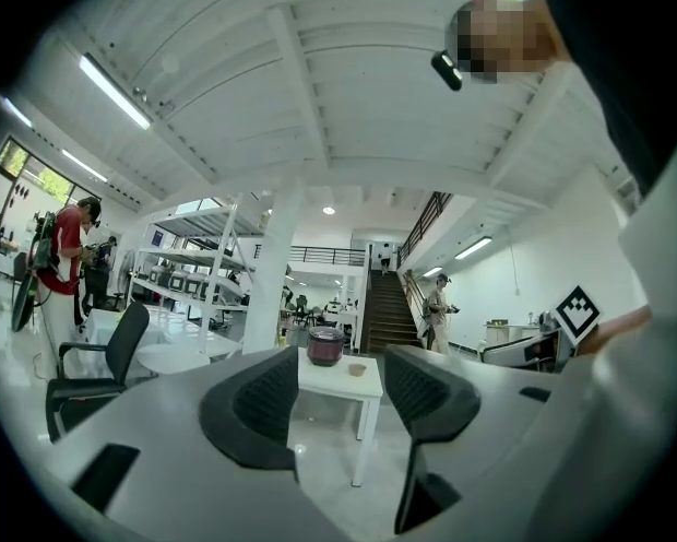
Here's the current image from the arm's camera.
Query: how far away is the rice cooker @ (325, 346) from the camera in this shot
(Unit: m)
Result: 0.95 m
Query: how far away is pixel (228, 232) from the camera in this shot
(Unit: m)
Result: 1.17 m
Query: how far away is pixel (306, 374) from the camera in this shot
(Unit: m)
Result: 0.84 m
Query: how far away is pixel (317, 268) from the camera in this shot
(Unit: m)
Result: 7.60 m
Query: how far away is pixel (395, 156) from the camera in this shot
(Unit: m)
Result: 1.61 m
Query: how far away is pixel (327, 298) from the camera in this shot
(Unit: m)
Result: 8.11 m
Query: distance camera pixel (410, 309)
(Unit: m)
Result: 4.35 m
Query: What's the depth of pixel (218, 304) in this frame? (Unit: m)
Result: 1.19 m
